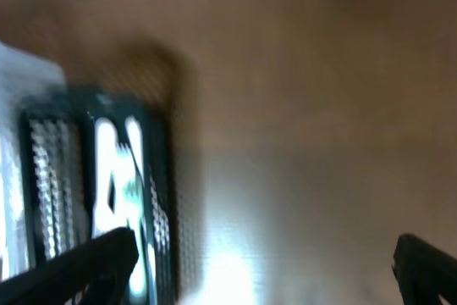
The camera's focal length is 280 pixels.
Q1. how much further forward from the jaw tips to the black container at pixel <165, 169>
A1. 0.216 meters.

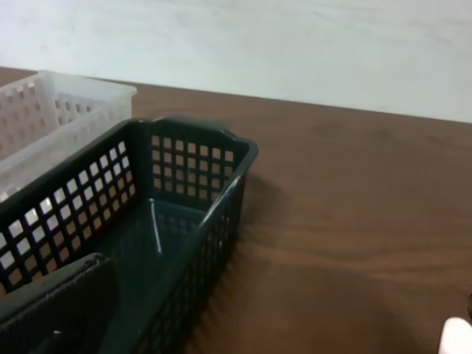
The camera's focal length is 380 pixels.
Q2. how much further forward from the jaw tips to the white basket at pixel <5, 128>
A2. 0.270 meters.

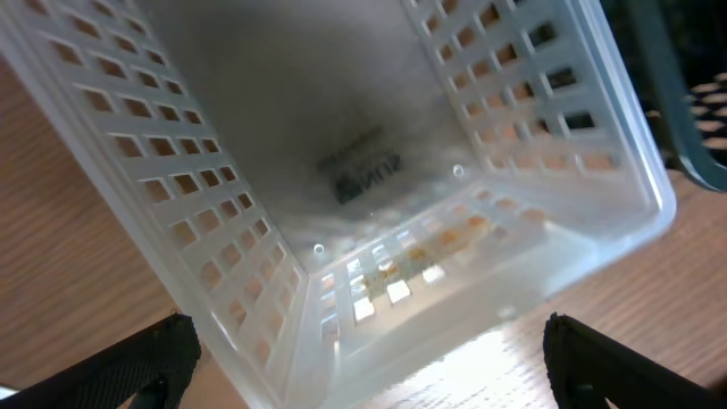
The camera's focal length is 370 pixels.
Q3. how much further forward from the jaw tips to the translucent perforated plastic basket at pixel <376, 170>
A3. 0.097 meters.

